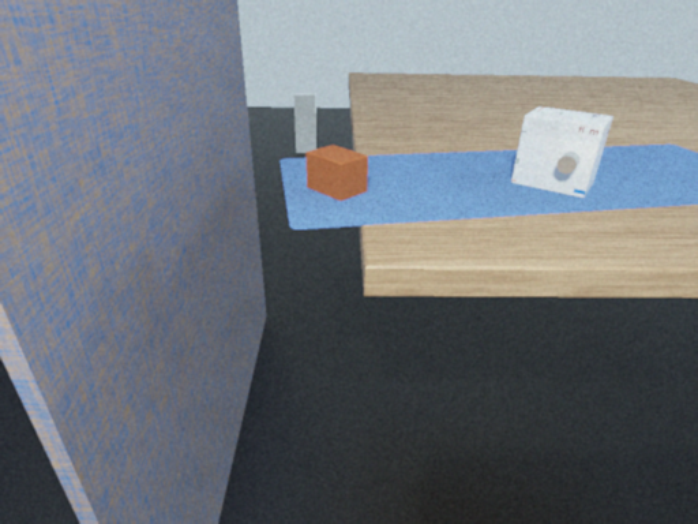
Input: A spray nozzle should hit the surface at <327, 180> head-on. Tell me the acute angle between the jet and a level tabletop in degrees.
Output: 0 deg
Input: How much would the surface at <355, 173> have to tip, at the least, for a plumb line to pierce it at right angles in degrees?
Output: 90 deg
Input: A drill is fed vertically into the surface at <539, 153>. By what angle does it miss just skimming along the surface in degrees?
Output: 0 deg
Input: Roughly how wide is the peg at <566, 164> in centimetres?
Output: 1.9 centimetres
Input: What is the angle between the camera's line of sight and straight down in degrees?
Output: 60 deg
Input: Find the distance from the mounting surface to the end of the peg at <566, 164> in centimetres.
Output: 1.9 centimetres
